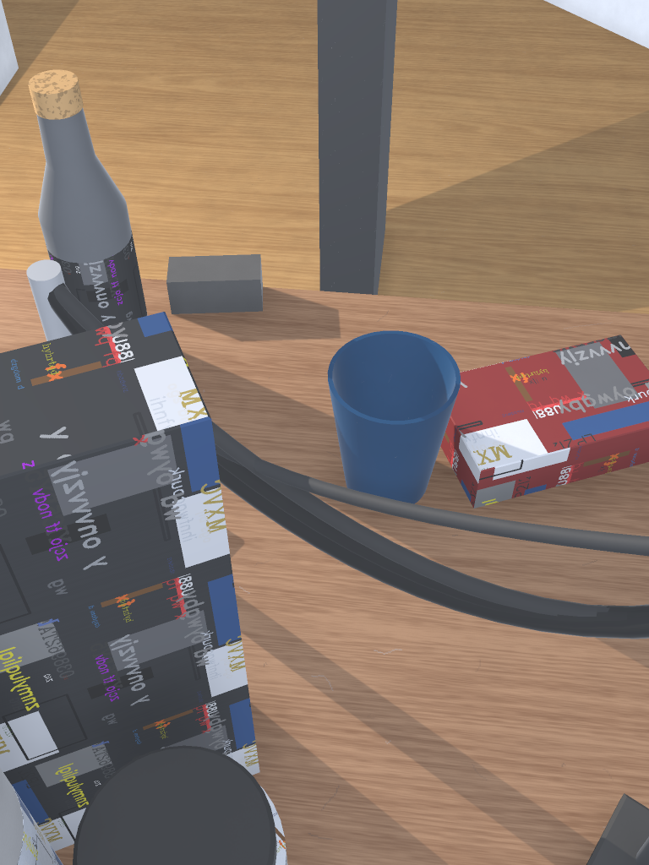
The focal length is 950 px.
**What distance is point column 51, row 350 from the camera at? Measure in inches. Tell me briefly.**
Close to 13.1 inches.

**Given the block at column 215, row 284 and the bottle at column 84, row 207, return the one farther from the camera. Answer in a sentence.**
It's the block.

**Of the two, point column 558, row 410 and point column 331, row 824, which one is farther back? Tell me briefly.**
Looks like point column 558, row 410.

